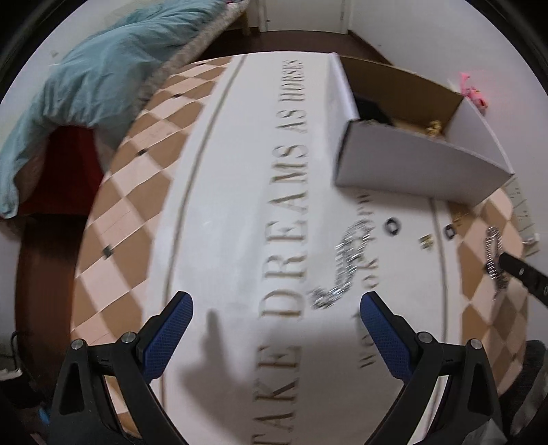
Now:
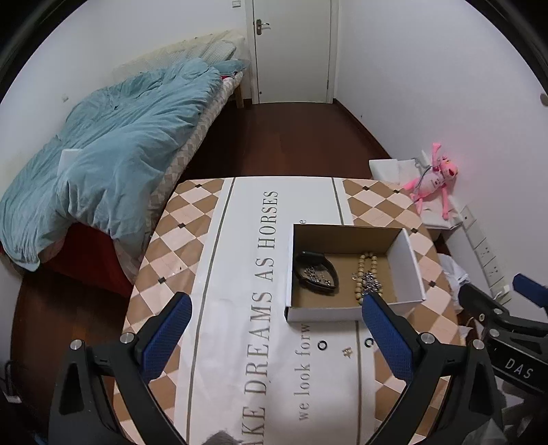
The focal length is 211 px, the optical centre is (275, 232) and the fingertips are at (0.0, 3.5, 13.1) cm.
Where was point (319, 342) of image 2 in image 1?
[386, 221]
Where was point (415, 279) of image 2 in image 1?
[494, 147]
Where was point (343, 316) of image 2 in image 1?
[425, 175]
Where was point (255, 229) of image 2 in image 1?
[274, 86]
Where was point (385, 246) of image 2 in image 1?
[443, 120]
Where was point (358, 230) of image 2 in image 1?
[417, 82]
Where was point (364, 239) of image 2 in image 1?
[424, 100]
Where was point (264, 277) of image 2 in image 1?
[292, 129]
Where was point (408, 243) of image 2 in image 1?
[475, 111]
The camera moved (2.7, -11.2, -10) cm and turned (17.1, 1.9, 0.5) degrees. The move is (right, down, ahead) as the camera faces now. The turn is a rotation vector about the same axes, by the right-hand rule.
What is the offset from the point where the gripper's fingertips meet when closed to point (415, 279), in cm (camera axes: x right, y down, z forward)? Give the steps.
Match in image 1: (494, 147)
Lens distortion: too large to triangulate
Estimated depth ≈ 23.6 cm
Right of the camera ≈ 19.1 cm
Down from the camera ≈ 6.3 cm
From the fingertips = (right, down, depth) - fingertips = (19.1, 6.3, 23.6) - (0.0, 3.5, 13.1) = (19.1, 2.8, 10.5) cm
Would the fingertips close on that exact spot? no
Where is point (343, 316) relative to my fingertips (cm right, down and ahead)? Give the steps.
Match in image 1: (425, 175)
Lens distortion: too large to triangulate
Estimated depth ≈ 24.5 cm
Right of the camera ≈ 8.8 cm
Down from the camera ≈ 10.8 cm
From the fingertips = (right, down, depth) - fingertips = (8.8, 10.8, 24.5) - (0.0, 3.5, 13.1) = (8.8, 7.3, 11.4) cm
Would the fingertips close on that exact spot? no
